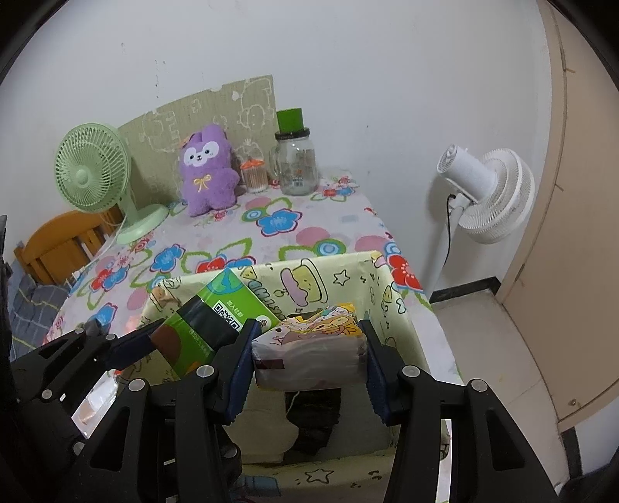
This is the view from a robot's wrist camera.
(1) So how far away from us is the cartoon-printed tissue pack near (310, 348) in this picture? Give it in cm. Leave out the unit.
Solution: 9.4
(2) So how far away from us is the spot at (356, 143) in this picture? Give it in cm. Leave out the unit.
Solution: 57.5
(3) So how far away from us is the open yellow fabric bin near (348, 271) in this picture? Give it in cm. Leave out the unit.
Solution: 18.8
